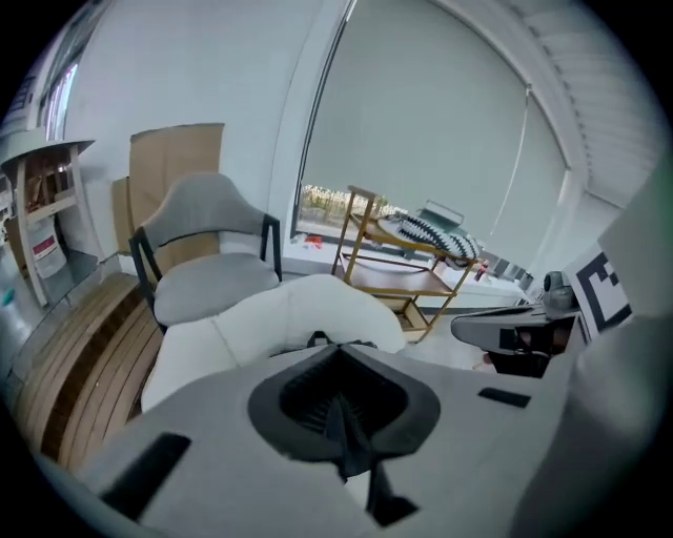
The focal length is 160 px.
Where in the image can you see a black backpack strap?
[357, 447]

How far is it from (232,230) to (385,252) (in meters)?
1.029

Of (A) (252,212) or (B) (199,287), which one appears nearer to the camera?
(B) (199,287)

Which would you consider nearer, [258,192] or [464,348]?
[258,192]

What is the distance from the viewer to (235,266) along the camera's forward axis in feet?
1.907

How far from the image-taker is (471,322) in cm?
12.5

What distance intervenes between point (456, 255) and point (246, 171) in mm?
1014

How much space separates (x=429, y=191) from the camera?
0.936 m

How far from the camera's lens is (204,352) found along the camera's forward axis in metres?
0.334

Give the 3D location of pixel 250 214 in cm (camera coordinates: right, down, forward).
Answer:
(-38.5, -24.3, 64.9)

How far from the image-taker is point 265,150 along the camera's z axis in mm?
573

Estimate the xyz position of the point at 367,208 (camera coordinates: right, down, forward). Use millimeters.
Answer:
(100, -188, 475)

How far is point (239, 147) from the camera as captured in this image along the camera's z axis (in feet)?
1.792

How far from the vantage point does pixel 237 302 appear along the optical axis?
425mm

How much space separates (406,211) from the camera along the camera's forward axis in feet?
3.280

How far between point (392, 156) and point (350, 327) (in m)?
0.974

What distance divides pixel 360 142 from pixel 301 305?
3.009 feet
